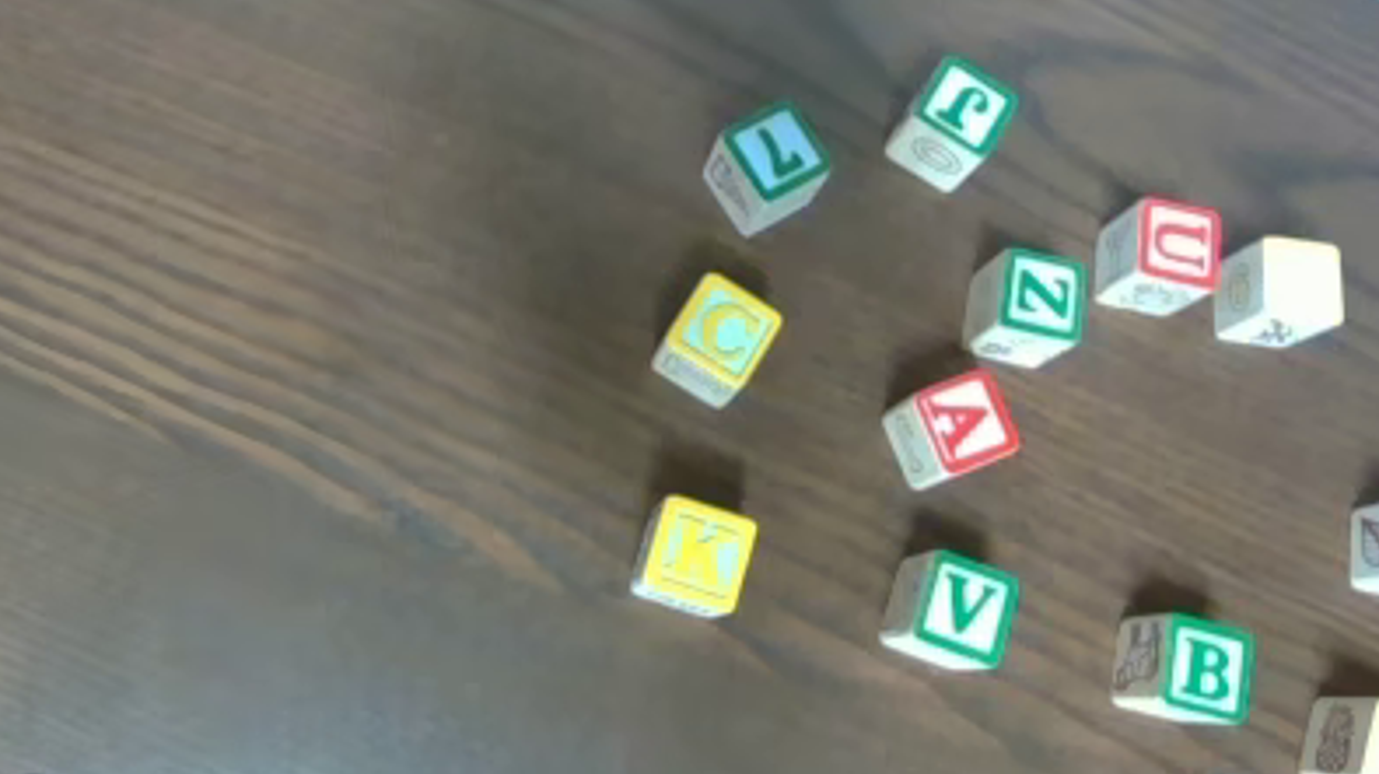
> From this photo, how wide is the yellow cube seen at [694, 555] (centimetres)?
It measures about 3.3 cm.
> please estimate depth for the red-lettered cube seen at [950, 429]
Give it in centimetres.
It's 37.2 cm away.
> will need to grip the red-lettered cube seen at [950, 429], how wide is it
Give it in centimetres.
About 4.0 cm across.
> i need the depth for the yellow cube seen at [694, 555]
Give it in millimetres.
Roughly 353 mm from the viewpoint.
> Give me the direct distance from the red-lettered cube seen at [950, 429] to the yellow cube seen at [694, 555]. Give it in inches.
Somewhere around 3.8 in.
